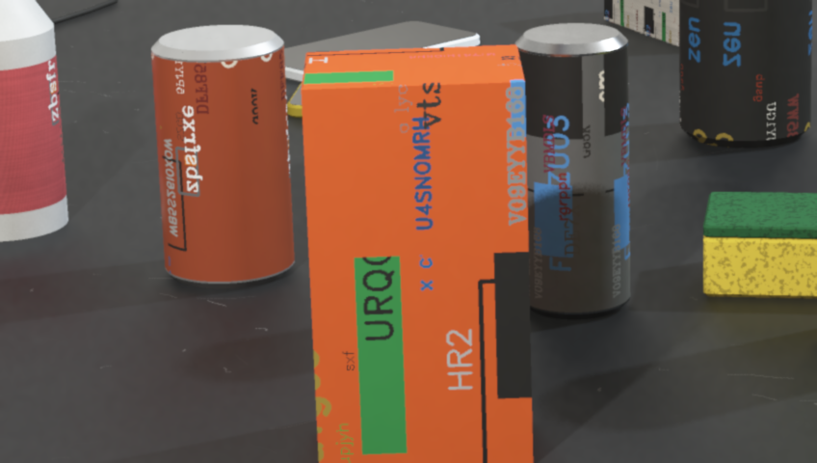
Let me know the depth of the box at (419, 254).
A) 1.02 m
B) 0.49 m
C) 0.23 m
D) 2.14 m
Answer: A)
Which sits further from the lens, the can at (224, 155) or the surface at (83, 457)?
A) the can at (224, 155)
B) the surface at (83, 457)
Answer: A)
What is the Euclidean distance between the box at (419, 254) and the surface at (83, 457)?
A) 0.17 m
B) 0.10 m
Answer: A)
Based on this photo, what's the distance between the surface at (674, 30) and the can at (224, 155)?
A) 0.32 m
B) 0.17 m
C) 0.58 m
Answer: C)
Is the camera closer to the surface at (154, 83) than to the surface at (674, 30)?
A) No
B) Yes
Answer: B)
Give me the depth of the surface at (60, 287).
A) 0.89 m
B) 1.30 m
Answer: B)
how about the surface at (63, 203), is it farther than 3 m from the camera
A) No
B) Yes
Answer: A)
